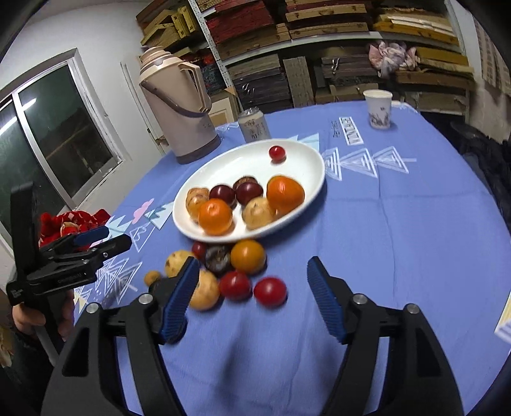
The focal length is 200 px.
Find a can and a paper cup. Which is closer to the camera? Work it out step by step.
Can: at (254, 125), depth ≈ 42.3 cm
Paper cup: at (378, 108), depth ≈ 32.6 cm
Comparison: 32.6 < 42.3
Closer to the camera: paper cup
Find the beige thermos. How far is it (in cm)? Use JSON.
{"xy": [179, 105], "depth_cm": 43.5}
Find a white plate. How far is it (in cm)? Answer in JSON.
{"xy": [306, 166], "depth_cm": 31.2}
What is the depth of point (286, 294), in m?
0.186
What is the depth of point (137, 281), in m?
0.263
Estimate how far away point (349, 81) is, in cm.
97.5
